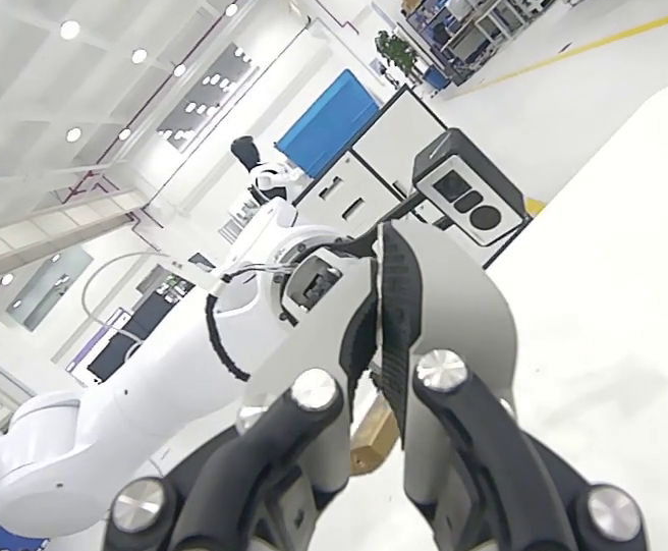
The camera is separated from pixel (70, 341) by 596 cm.
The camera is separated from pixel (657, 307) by 34 cm.
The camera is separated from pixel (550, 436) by 35 cm.
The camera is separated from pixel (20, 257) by 551 cm.
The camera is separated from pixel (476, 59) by 587 cm.
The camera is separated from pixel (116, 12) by 506 cm.
